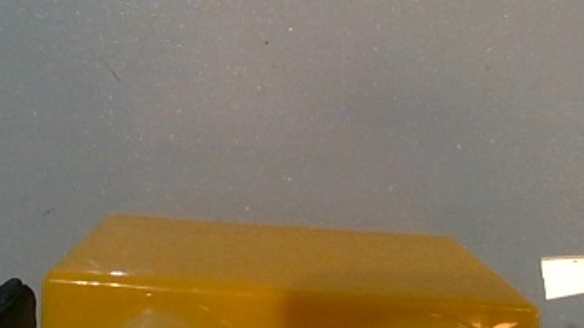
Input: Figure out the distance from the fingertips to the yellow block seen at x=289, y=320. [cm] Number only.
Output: 2.0
